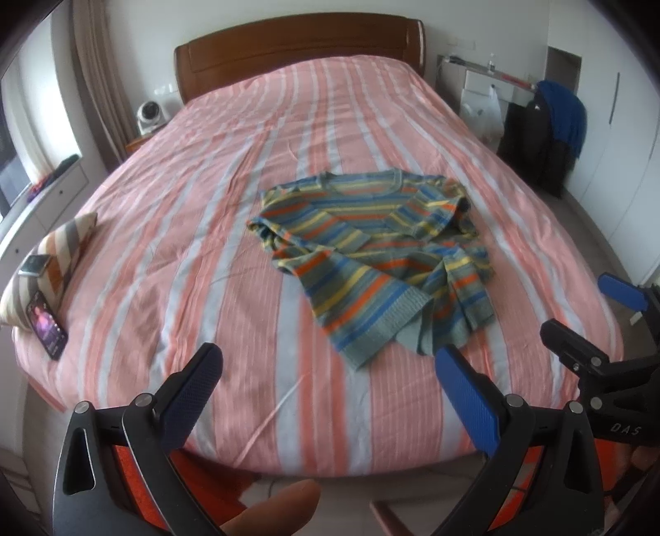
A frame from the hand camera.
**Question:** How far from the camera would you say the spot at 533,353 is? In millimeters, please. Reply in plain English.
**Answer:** Looking through the camera, the spot at 533,353 is about 234 millimeters away.

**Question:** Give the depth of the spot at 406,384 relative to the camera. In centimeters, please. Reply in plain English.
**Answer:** Relative to the camera, the spot at 406,384 sits at a depth of 23.6 centimeters.

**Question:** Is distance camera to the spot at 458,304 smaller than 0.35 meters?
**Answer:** yes

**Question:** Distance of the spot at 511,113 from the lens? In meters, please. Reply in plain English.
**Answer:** The depth of the spot at 511,113 is 1.353 meters.

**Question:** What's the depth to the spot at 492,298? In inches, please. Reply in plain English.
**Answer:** The depth of the spot at 492,298 is 11.6 inches.

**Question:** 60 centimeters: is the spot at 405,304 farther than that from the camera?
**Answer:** no

